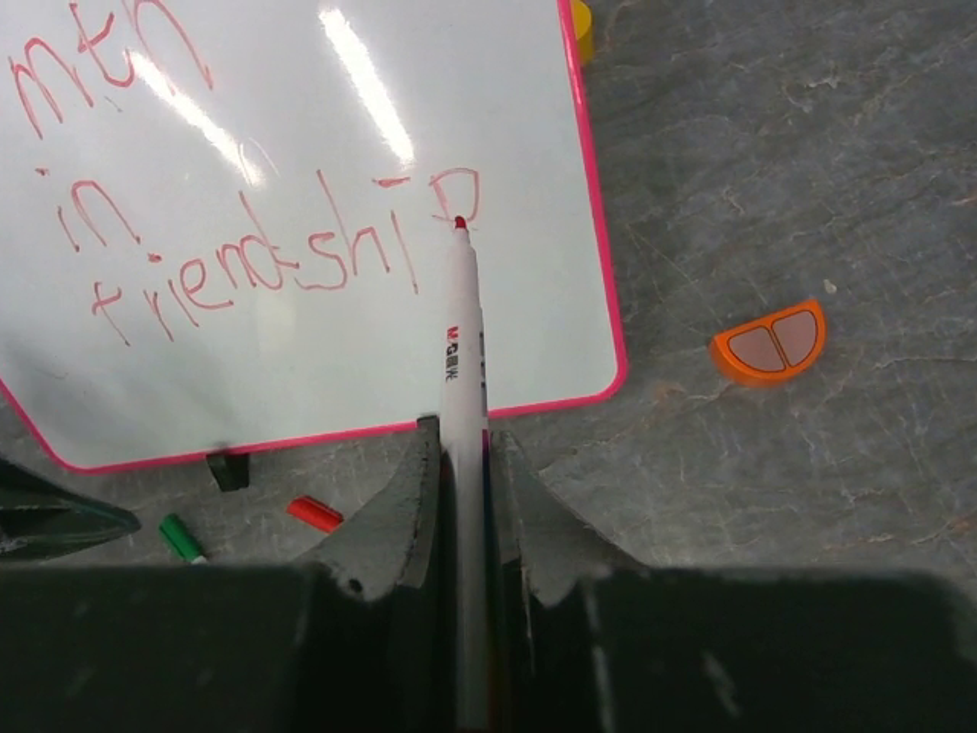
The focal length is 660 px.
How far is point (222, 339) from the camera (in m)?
0.412
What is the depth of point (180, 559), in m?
0.471
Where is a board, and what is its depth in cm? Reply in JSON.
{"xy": [167, 179], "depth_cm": 35.9}
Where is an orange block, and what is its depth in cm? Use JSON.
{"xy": [764, 351], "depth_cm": 39.1}
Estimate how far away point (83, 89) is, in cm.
33.7
